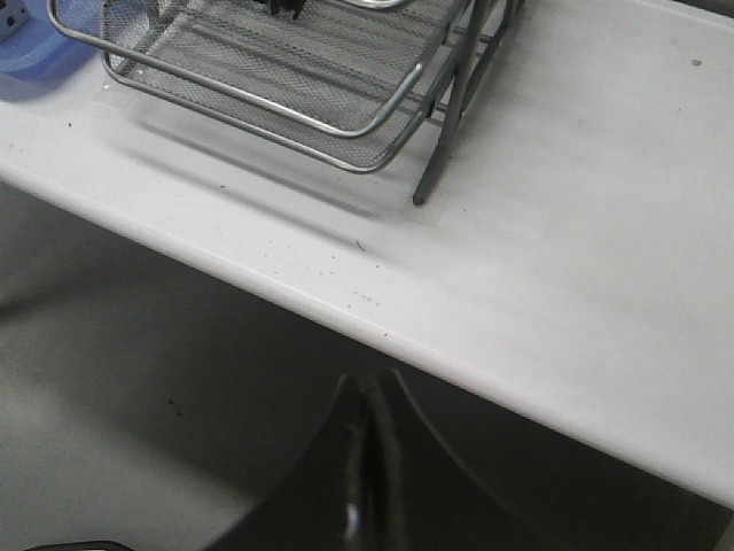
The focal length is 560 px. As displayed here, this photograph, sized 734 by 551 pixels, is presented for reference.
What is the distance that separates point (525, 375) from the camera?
1.197 feet

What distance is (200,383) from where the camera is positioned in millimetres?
1117

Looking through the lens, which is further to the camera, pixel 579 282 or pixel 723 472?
pixel 579 282

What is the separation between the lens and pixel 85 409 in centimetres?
109.9

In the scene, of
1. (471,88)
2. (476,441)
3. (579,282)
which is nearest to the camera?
(579,282)

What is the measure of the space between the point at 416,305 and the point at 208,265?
15.1 cm

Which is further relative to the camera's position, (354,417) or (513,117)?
(513,117)

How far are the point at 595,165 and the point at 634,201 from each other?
0.139 ft

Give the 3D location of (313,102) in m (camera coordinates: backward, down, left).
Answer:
(-0.482, -0.136, 0.042)

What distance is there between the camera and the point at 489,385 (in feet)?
1.190

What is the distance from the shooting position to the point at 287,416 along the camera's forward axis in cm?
107.9

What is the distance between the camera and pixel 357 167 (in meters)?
0.391

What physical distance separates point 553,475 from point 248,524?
3.431 ft

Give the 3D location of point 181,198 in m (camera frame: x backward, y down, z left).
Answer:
(-0.428, -0.049, 0.137)

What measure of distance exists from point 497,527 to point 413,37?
1.715 feet

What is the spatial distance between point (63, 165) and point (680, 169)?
490mm

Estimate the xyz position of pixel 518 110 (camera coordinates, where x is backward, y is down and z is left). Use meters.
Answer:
(-0.492, -0.131, -0.135)

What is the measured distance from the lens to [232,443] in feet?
3.468

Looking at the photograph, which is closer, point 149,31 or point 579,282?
point 579,282

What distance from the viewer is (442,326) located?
1.249 feet

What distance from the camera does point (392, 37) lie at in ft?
1.729

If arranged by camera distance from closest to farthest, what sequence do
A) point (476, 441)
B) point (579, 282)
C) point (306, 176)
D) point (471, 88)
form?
1. point (579, 282)
2. point (306, 176)
3. point (471, 88)
4. point (476, 441)

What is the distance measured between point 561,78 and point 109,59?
0.383 meters
